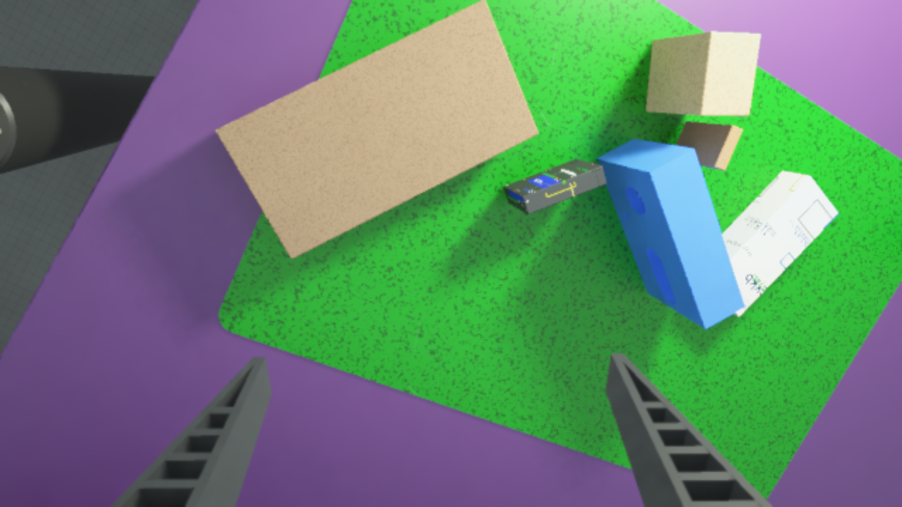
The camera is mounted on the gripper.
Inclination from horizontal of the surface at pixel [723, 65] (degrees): 0 degrees
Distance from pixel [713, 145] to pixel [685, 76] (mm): 71 mm
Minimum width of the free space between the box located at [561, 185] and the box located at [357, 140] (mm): 42 mm
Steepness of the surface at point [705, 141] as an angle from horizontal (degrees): 90 degrees
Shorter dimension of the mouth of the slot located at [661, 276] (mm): 27 mm
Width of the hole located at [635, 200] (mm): 30 mm
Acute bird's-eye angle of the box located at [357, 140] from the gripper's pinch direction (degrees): 25 degrees
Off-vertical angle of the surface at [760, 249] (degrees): 90 degrees
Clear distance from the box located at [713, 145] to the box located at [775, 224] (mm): 98 mm
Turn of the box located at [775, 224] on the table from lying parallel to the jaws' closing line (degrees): 46 degrees
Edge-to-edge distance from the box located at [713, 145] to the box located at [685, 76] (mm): 9 mm
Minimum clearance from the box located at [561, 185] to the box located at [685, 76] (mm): 83 mm
